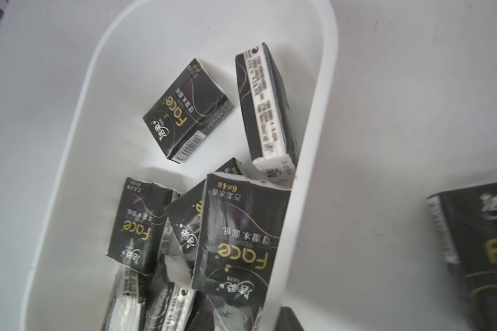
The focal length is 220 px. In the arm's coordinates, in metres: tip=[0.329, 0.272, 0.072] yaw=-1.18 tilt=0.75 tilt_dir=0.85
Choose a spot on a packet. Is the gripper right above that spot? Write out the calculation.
Packet: pixel (245, 205)
Going straight down, the gripper lands at: (243, 307)
Offset right in the image ≈ 0.003 m
Offset up in the image ≈ 0.044 m
Image right, in the arm's axes = (cos(yaw), sin(yaw)) = (cos(-1.18), sin(-1.18)) = (0.381, -0.925)
Image up, in the arm's axes = (-sin(yaw), cos(yaw)) = (0.925, 0.381)
Move = offset right × image right + offset up × image up = 0.003 × (0.381, -0.925) + 0.044 × (0.925, 0.381) = (0.042, 0.014) m
Goal = tip + move = (0.329, 0.272) + (0.042, 0.014) = (0.371, 0.286) m
Length of the move = √(0.042² + 0.014²) = 0.044 m
Lined up (within 0.02 m)? 0.044 ≥ 0.02, so no
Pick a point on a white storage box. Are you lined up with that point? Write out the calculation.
White storage box: pixel (179, 24)
Going straight down, the gripper lands at: (243, 307)
Offset right in the image ≈ -0.042 m
Offset up in the image ≈ 0.161 m
Image right, in the arm's axes = (cos(yaw), sin(yaw)) = (cos(-1.18), sin(-1.18)) = (0.381, -0.925)
Image up, in the arm's axes = (-sin(yaw), cos(yaw)) = (0.925, 0.381)
Move = offset right × image right + offset up × image up = -0.042 × (0.381, -0.925) + 0.161 × (0.925, 0.381) = (0.133, 0.100) m
Goal = tip + move = (0.329, 0.272) + (0.133, 0.100) = (0.462, 0.372) m
Length of the move = √(0.133² + 0.100²) = 0.166 m
Lined up (within 0.02 m)? 0.166 ≥ 0.02, so no
